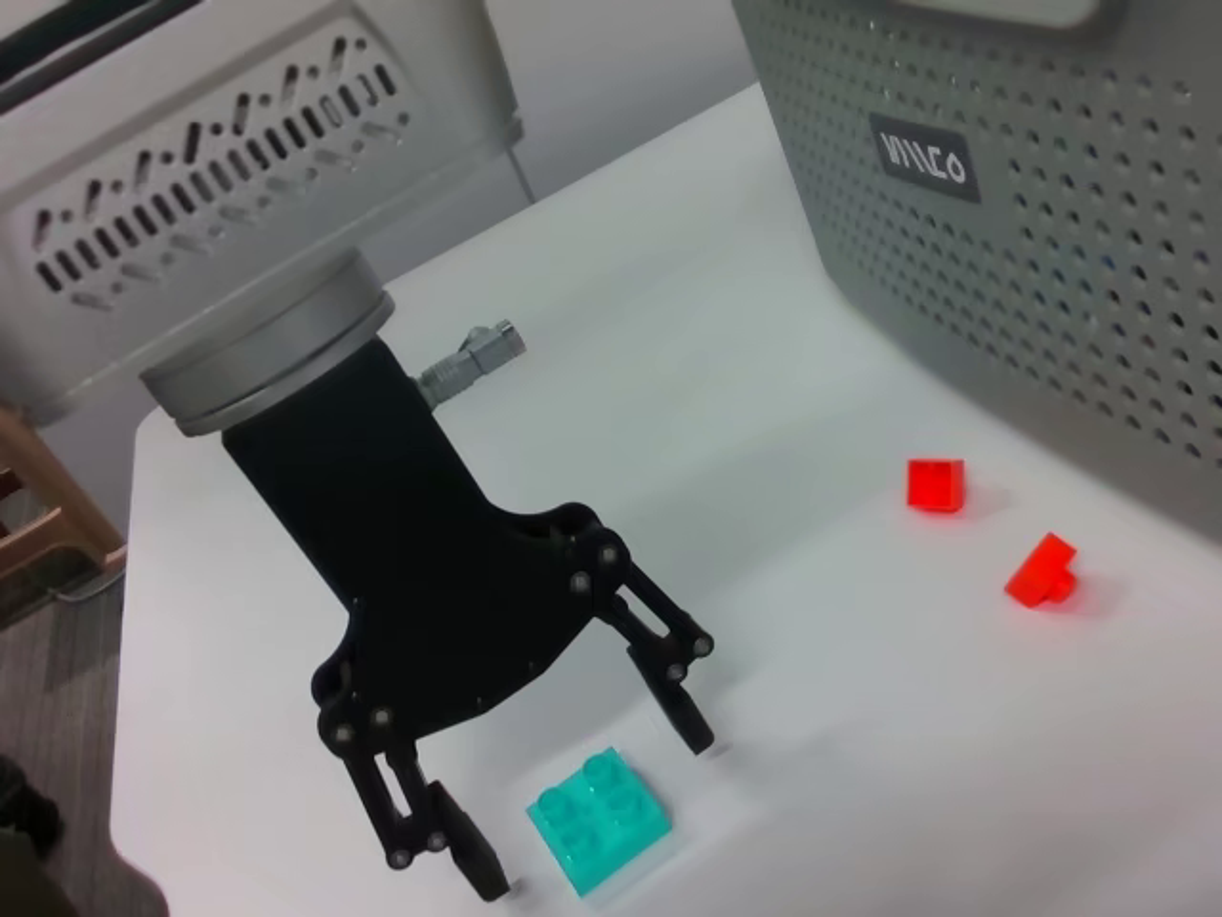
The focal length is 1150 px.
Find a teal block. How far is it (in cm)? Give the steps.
Position in the image: (596, 820)
Opposite edges: (552, 852), (643, 785)
Size in pixels = √((643 − 552)² + (852 − 785)²) = 113 px
Physical size ≈ 3.1 cm
Distance from the camera = focal length × physical size / size in pixels = 1150 × 3.1 / 113 = 31.5 cm
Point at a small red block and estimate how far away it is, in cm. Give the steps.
Position in the image: (936, 482)
Opposite edges: (909, 487), (965, 487)
Size in pixels = 965 − 909 = 56 px
Physical size ≈ 1.8 cm
Distance from the camera = focal length × physical size / size in pixels = 1150 × 1.8 / 56 = 37.0 cm
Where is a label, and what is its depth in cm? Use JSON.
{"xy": [919, 153], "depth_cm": 34.8}
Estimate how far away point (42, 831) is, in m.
1.650
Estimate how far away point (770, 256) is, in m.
0.568
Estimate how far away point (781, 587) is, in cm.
38.3
